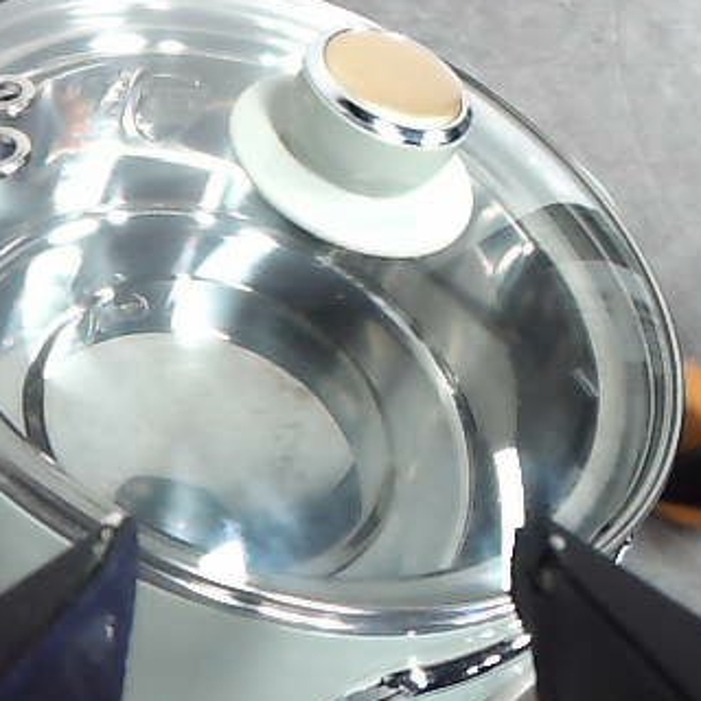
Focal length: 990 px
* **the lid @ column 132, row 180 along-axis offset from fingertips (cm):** 22.5
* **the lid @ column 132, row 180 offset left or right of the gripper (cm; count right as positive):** -6.7
